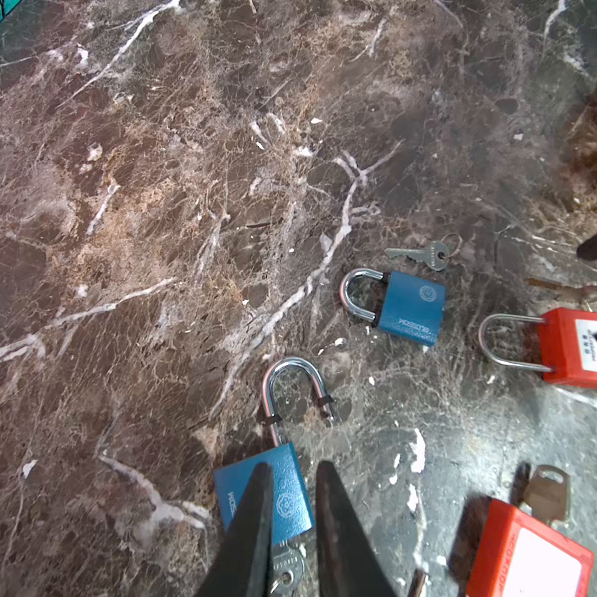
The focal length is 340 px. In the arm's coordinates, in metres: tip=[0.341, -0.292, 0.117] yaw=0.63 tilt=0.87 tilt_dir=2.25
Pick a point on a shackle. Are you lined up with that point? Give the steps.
Shackle: pixel (293, 361)
Going straight down, the gripper lands at: (298, 461)
Error right in the image ≈ -0.003 m
Error up in the image ≈ 0.050 m
Image right, in the arm's axes = (cos(yaw), sin(yaw)) = (cos(0.63), sin(0.63)) = (0.808, 0.589)
Image up, in the arm's axes = (-sin(yaw), cos(yaw)) = (-0.589, 0.808)
Move = error right * image right + error up * image up = -0.003 * (0.808, 0.589) + 0.050 * (-0.589, 0.808) = (-0.032, 0.039) m
Target = tip + move = (0.341, -0.292) + (-0.032, 0.039) = (0.309, -0.253) m
Length of the move = sqrt((-0.032)^2 + 0.039^2) = 0.050 m
Lined up (within 0.02 m)? 0.050 >= 0.02, so no
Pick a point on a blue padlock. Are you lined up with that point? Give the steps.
Blue padlock: pixel (412, 307)
Going straight down, the gripper lands at: (298, 461)
Error right in the image ≈ 0.070 m
Error up in the image ≈ 0.078 m
Image right, in the arm's axes = (cos(yaw), sin(yaw)) = (cos(0.63), sin(0.63)) = (0.808, 0.589)
Image up, in the arm's axes = (-sin(yaw), cos(yaw)) = (-0.589, 0.808)
Move = error right * image right + error up * image up = 0.070 * (0.808, 0.589) + 0.078 * (-0.589, 0.808) = (0.011, 0.104) m
Target = tip + move = (0.341, -0.292) + (0.011, 0.104) = (0.352, -0.188) m
Length of the move = sqrt(0.011^2 + 0.104^2) = 0.105 m
Lined up (within 0.02 m)? 0.105 >= 0.02, so no
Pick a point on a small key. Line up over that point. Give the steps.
Small key: pixel (429, 255)
Going straight down, the gripper lands at: (298, 461)
Error right in the image ≈ 0.090 m
Error up in the image ≈ 0.116 m
Image right, in the arm's axes = (cos(yaw), sin(yaw)) = (cos(0.63), sin(0.63)) = (0.808, 0.589)
Image up, in the arm's axes = (-sin(yaw), cos(yaw)) = (-0.589, 0.808)
Move = error right * image right + error up * image up = 0.090 * (0.808, 0.589) + 0.116 * (-0.589, 0.808) = (0.004, 0.147) m
Target = tip + move = (0.341, -0.292) + (0.004, 0.147) = (0.345, -0.145) m
Length of the move = sqrt(0.004^2 + 0.147^2) = 0.147 m
Lined up already (within 0.02 m)? 0.147 >= 0.02, so no
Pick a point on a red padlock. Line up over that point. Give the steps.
Red padlock: pixel (585, 363)
Going straight down, the gripper lands at: (298, 461)
Error right in the image ≈ 0.158 m
Error up in the image ≈ 0.045 m
Image right, in the arm's axes = (cos(yaw), sin(yaw)) = (cos(0.63), sin(0.63)) = (0.808, 0.589)
Image up, in the arm's axes = (-sin(yaw), cos(yaw)) = (-0.589, 0.808)
Move = error right * image right + error up * image up = 0.158 * (0.808, 0.589) + 0.045 * (-0.589, 0.808) = (0.101, 0.129) m
Target = tip + move = (0.341, -0.292) + (0.101, 0.129) = (0.442, -0.163) m
Length of the move = sqrt(0.101^2 + 0.129^2) = 0.164 m
Lined up already (within 0.02 m)? 0.164 >= 0.02, so no
